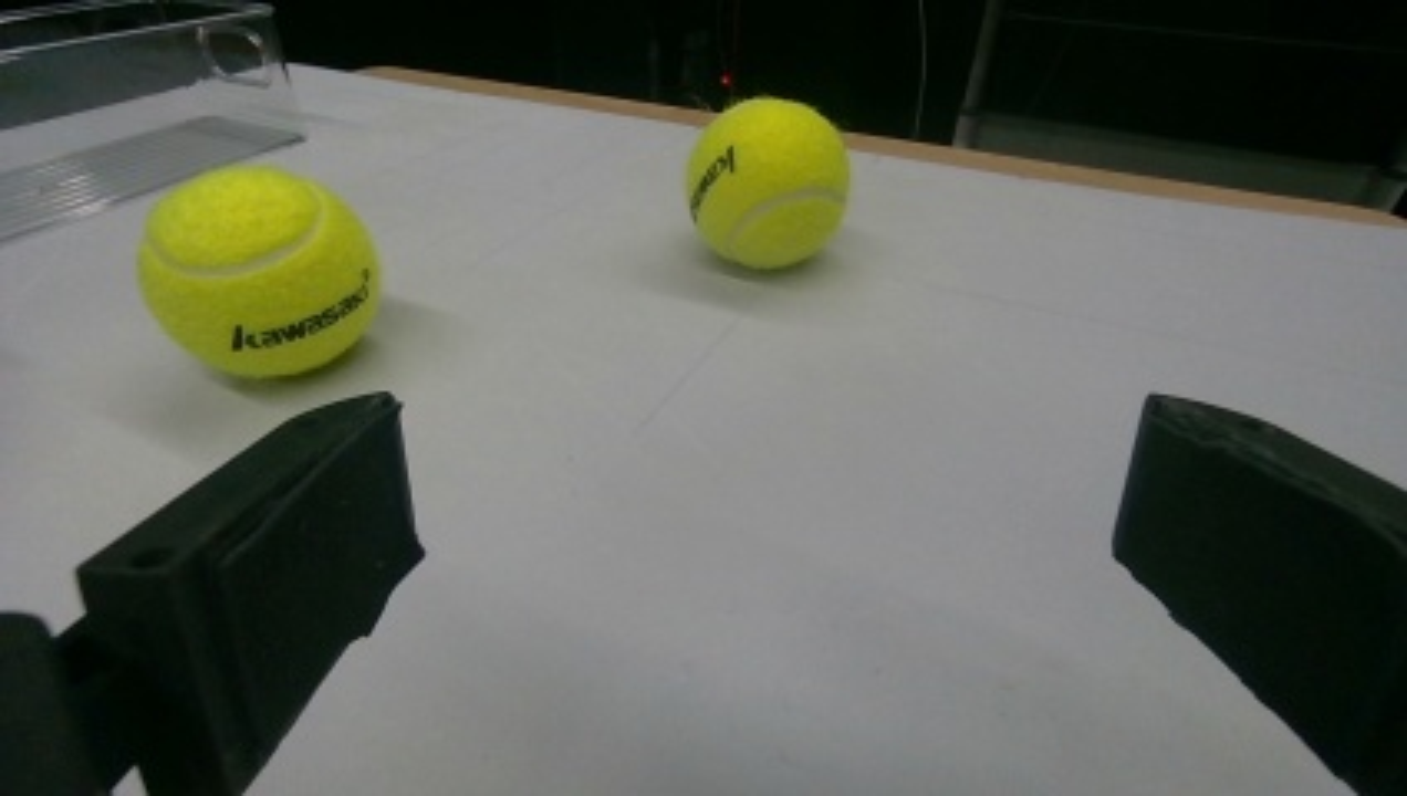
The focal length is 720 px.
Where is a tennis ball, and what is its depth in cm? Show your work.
Location: (257, 257)
Edge pixels: (258, 167), (258, 376)
Apparent size = 376 - 167 = 209 px
Actual size: about 6.3 cm
Depth = focal length * actual size / apparent size = 720 * 6.3 / 209 = 21.7 cm
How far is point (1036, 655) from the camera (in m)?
0.157
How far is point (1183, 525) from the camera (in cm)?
8.2
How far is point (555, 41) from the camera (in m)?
1.322
